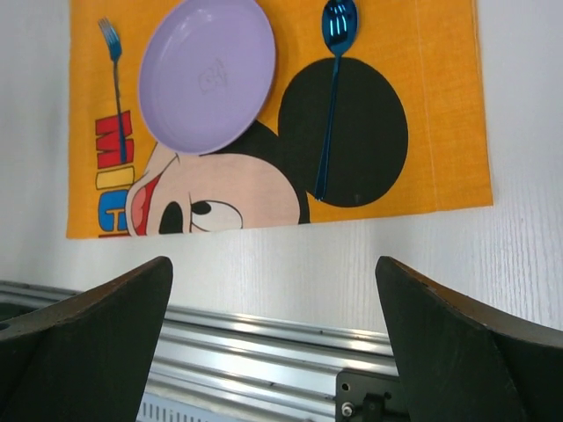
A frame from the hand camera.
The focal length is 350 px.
* **camera-to-pixel column 138, row 124 distance:** 481 millimetres
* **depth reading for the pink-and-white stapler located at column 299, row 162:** no pink-and-white stapler in this image
* **viewer distance to the spoon located at column 333, row 88:** 366 millimetres
